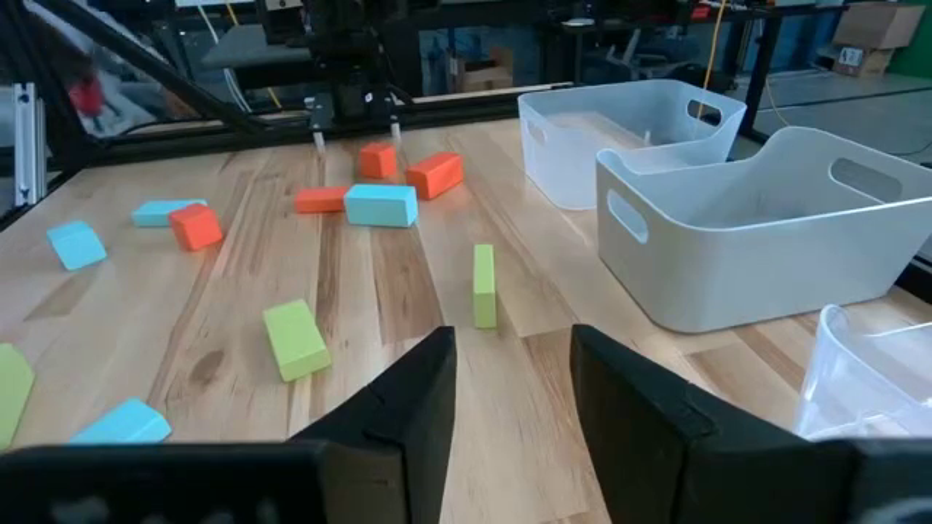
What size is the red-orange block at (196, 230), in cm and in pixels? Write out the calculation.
True size ≈ 3.8 cm
Edges: (188, 207), (203, 247)
Size in pixels = √((203 − 188)² + (247 − 207)²) = 43 px
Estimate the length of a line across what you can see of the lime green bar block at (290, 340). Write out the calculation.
True size ≈ 2.8 cm
Edges: (273, 346), (317, 332)
Size in pixels = √((317 − 273)² + (346 − 332)²) = 46 px
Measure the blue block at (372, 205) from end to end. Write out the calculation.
True size ≈ 6.7 cm
Edges: (345, 205), (417, 205)
Size in pixels = 417 − 345 = 72 px
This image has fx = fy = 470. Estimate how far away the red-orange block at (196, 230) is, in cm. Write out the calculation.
Depth = focal length × true size / size in pixels = 470 × 3.8 / 43 = 41.5 cm
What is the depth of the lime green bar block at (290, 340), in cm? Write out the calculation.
Depth = focal length × true size / size in pixels = 470 × 2.8 / 46 = 28.6 cm
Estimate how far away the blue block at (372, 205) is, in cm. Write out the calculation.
Depth = focal length × true size / size in pixels = 470 × 6.7 / 72 = 43.7 cm
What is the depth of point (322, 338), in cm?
32.1
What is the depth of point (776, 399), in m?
0.262
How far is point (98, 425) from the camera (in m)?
0.244
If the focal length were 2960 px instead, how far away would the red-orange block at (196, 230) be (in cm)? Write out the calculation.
Depth = focal length × true size / size in pixels = 2960 × 3.8 / 43 = 261.6 cm
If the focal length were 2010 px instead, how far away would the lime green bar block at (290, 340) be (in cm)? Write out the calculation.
Depth = focal length × true size / size in pixels = 2010 × 2.8 / 46 = 122.3 cm
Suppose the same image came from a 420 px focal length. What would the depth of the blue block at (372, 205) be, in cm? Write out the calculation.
Depth = focal length × true size / size in pixels = 420 × 6.7 / 72 = 39.1 cm
